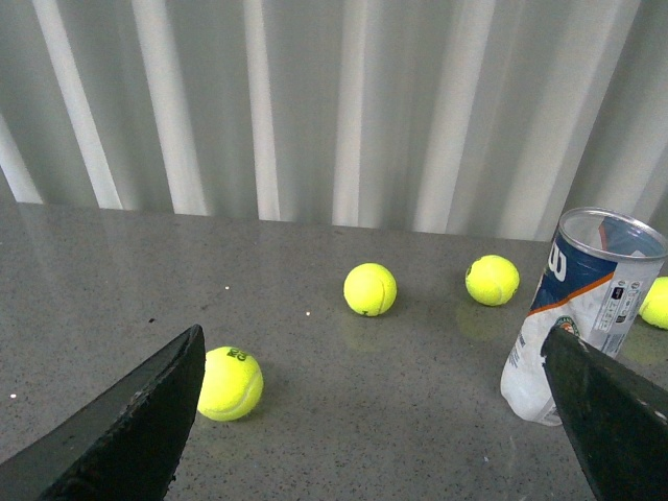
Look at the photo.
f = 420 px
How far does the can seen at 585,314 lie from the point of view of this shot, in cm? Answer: Approximately 32.0 cm.
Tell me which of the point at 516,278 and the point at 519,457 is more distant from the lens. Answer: The point at 516,278.
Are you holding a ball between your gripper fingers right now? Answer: No, there is no ball held between my gripper fingers.
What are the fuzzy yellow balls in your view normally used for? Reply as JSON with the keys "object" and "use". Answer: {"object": "tennis ball", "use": "playing tennis"}
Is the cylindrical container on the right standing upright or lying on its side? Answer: Standing upright
